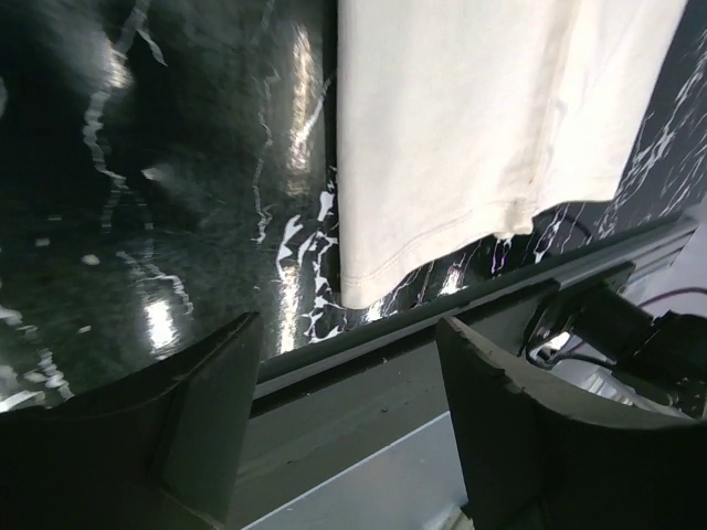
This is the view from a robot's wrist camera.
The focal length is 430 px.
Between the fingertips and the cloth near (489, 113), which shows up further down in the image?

In the image, the fingertips appear further down.

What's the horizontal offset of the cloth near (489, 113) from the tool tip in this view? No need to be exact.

That's 7 centimeters right.

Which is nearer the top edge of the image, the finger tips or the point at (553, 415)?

The finger tips are closer to the top edge than the point at (553, 415).

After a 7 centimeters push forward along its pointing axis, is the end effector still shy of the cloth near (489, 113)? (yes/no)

Yes

